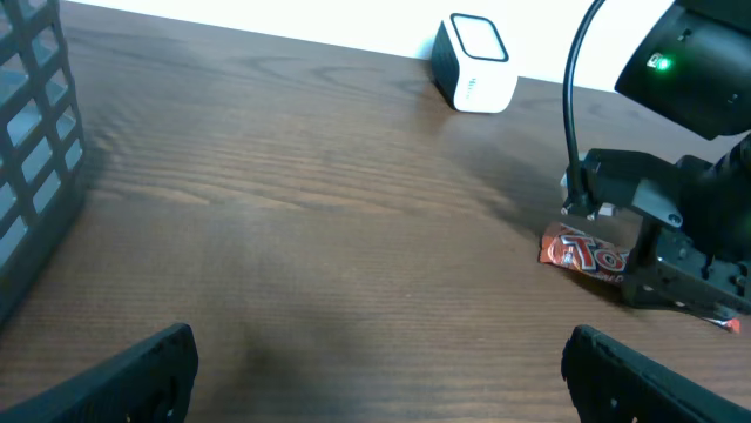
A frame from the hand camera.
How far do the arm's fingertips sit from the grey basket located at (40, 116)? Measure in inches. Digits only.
8.6
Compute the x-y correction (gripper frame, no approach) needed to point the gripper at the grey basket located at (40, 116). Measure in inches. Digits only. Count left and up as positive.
6.9, 1.2
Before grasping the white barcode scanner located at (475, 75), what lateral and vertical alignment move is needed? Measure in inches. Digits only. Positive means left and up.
-4.7, 0.7
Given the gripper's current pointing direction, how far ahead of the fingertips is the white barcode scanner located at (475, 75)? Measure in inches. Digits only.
16.7
